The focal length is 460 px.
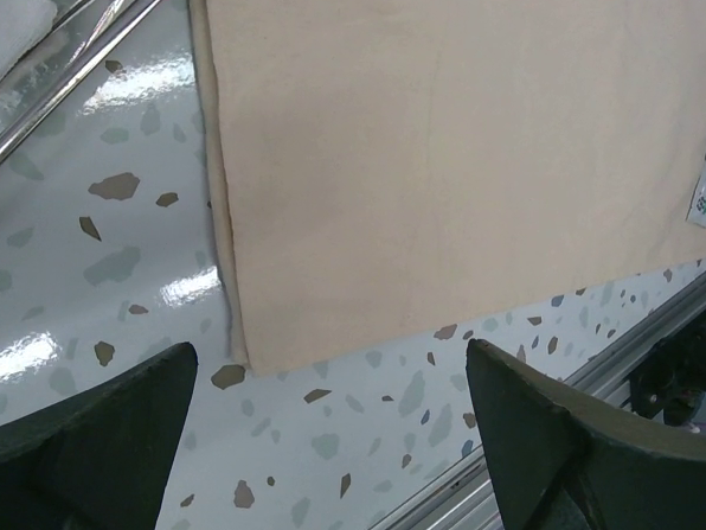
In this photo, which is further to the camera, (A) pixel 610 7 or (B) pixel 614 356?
(B) pixel 614 356

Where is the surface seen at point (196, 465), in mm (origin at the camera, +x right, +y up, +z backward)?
(-88, -112, -257)

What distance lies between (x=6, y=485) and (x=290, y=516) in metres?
0.266

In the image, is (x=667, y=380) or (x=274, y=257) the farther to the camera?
(x=667, y=380)

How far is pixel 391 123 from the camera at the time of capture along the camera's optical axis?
26.9 cm

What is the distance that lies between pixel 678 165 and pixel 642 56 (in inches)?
4.70

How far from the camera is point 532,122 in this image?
325 millimetres

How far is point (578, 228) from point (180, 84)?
1.029ft

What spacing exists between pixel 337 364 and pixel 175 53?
7.53 inches

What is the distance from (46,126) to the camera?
0.193 meters

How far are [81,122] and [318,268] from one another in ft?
0.436

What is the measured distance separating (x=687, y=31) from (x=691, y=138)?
0.311ft

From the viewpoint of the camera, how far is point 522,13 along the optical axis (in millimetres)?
302

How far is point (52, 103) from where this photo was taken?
192 mm

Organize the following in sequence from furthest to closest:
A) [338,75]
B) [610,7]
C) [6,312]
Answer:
[610,7] > [338,75] > [6,312]

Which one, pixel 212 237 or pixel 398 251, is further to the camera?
pixel 398 251

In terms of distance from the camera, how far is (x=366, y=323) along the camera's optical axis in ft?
0.942

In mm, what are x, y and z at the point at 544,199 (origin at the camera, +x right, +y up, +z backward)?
(145, 49, -348)

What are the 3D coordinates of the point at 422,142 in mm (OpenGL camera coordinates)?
(42, 74, -282)

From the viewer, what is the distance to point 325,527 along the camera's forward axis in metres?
0.312

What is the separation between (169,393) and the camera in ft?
0.412

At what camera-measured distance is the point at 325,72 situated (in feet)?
0.795

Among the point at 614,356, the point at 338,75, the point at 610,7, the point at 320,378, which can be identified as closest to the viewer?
the point at 338,75
